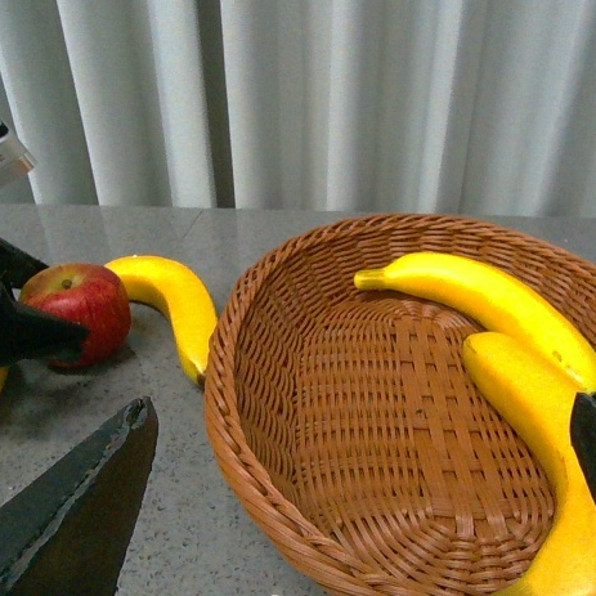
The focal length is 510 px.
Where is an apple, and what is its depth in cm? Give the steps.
Position in the image: (84, 294)
Edges: (58, 265), (103, 359)
Size in pixels = sqrt((103 - 58)**2 + (359 - 265)**2) = 104 px
Physical size ~ 7.1 cm
Distance from the camera = focal length * physical size / size in pixels = 510 * 7.1 / 104 = 34.8 cm
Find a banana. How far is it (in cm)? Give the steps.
Position in the image: (505, 305)
Edges: (391, 262), (592, 349)
Size in pixels = sqrt((592 - 391)**2 + (349 - 262)**2) = 219 px
Physical size ~ 15.4 cm
Distance from the camera = focal length * physical size / size in pixels = 510 * 15.4 / 219 = 35.9 cm
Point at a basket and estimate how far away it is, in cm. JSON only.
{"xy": [359, 444], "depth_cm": 28.2}
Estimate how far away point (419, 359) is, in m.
0.348
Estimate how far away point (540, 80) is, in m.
0.571
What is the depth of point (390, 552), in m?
0.229
